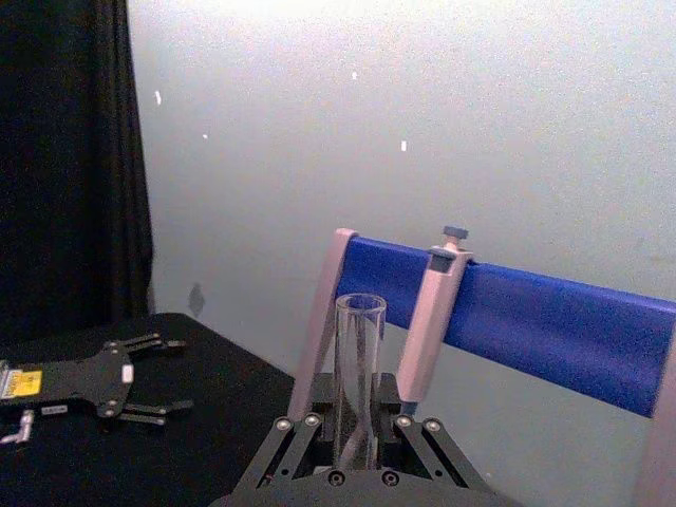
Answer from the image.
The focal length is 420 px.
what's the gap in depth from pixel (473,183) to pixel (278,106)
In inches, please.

7.5 inches more distance.

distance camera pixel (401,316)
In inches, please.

It's 13.9 inches away.

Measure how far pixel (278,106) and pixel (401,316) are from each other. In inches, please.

The distance is about 15.8 inches.

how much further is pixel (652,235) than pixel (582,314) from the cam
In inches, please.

Pixel (652,235) sits 2.4 inches further back.

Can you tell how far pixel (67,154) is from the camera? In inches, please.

Around 34.0 inches.

